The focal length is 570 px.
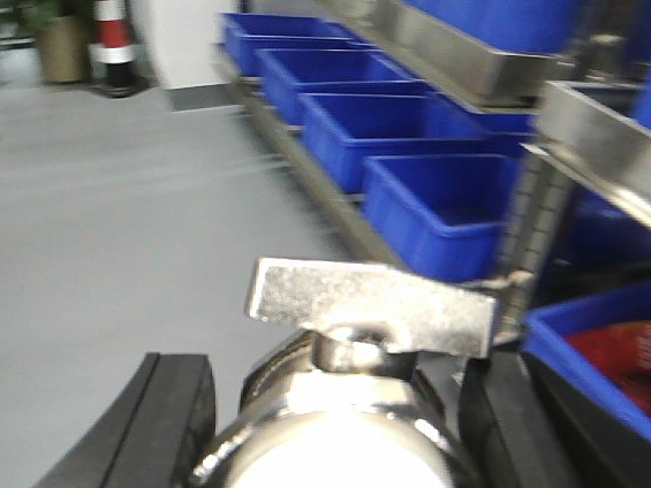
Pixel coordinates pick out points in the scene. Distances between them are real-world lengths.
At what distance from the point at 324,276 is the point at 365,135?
180.6cm

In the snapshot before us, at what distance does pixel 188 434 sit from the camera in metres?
0.10

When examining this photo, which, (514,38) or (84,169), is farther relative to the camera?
(84,169)

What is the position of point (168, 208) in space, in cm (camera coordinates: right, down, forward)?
(-56.4, -12.7, 208.4)

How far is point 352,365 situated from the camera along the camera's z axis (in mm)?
109

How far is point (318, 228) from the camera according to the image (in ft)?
6.63

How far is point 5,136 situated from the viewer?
2.46 metres

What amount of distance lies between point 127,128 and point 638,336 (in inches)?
86.99

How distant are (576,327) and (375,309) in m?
1.03

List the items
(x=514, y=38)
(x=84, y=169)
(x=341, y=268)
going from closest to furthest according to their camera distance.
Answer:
1. (x=341, y=268)
2. (x=514, y=38)
3. (x=84, y=169)

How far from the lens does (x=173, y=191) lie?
2.17 metres

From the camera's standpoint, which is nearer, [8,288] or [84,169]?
[8,288]

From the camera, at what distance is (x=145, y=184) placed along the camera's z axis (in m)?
2.20

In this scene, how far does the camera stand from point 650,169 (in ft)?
2.38

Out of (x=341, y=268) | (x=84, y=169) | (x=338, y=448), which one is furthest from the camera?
(x=84, y=169)

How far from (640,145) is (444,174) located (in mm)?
848

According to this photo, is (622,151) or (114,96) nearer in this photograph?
(622,151)

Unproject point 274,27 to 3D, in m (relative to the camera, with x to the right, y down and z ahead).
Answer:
(-0.216, -0.931, 2.463)

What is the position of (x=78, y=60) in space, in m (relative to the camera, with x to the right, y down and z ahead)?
(-1.209, -0.904, 2.860)

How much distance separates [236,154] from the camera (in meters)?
2.41

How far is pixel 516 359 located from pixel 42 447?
144.9cm

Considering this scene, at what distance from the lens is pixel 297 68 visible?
214.4 centimetres

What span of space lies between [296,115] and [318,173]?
286 millimetres
